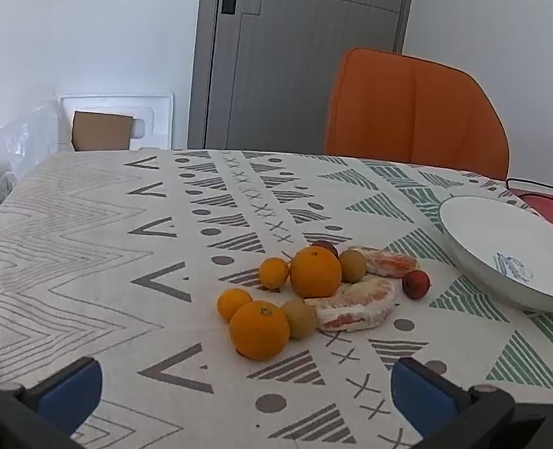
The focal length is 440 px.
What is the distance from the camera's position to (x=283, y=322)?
10.52 inches

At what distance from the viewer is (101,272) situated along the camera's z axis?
31.4 cm

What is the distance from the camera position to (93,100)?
5.151 ft

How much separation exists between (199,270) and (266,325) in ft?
0.31

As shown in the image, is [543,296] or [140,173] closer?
[543,296]

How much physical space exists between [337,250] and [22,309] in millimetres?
267

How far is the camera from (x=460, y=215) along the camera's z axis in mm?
457

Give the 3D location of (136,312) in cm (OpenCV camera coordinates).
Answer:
(-9.5, 5.9, 28.4)

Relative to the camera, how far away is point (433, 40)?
155.4 centimetres

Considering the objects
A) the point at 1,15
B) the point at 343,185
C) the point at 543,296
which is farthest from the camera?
the point at 1,15

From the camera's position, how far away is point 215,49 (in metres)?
1.61

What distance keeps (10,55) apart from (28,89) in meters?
0.16

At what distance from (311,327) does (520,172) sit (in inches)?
45.48

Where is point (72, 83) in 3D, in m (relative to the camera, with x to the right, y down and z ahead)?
(-0.785, -0.565, 1.524)

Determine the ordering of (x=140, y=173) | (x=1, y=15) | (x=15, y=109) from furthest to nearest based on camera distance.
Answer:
(x=15, y=109), (x=1, y=15), (x=140, y=173)

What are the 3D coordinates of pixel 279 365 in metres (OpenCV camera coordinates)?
(0.003, 0.089, 0.267)

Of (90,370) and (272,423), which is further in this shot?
(272,423)

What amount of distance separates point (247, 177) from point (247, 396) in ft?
1.04

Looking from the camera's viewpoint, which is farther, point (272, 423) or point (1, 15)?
point (1, 15)

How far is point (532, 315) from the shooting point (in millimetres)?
357

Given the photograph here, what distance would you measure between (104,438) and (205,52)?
1.63 meters

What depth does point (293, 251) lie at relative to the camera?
0.38 metres

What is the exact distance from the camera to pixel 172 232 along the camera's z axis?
0.38m
